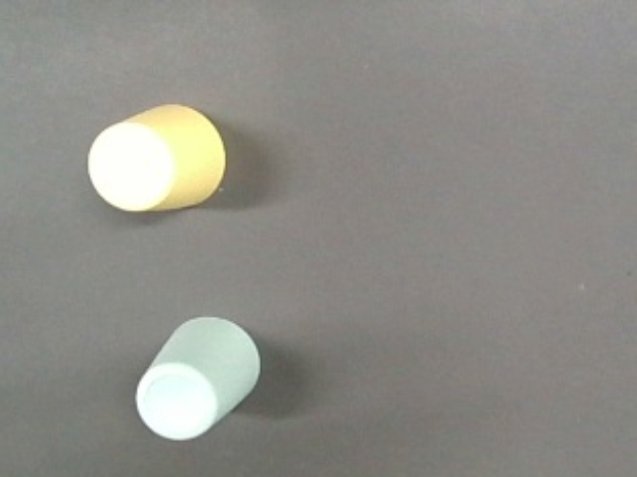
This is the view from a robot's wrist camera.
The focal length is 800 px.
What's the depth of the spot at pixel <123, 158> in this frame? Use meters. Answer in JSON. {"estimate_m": 0.525}
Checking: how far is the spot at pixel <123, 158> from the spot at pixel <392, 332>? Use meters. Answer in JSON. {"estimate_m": 0.233}
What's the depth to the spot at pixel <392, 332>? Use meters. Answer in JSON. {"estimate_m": 0.607}
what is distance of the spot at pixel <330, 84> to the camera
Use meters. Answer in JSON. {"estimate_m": 0.580}
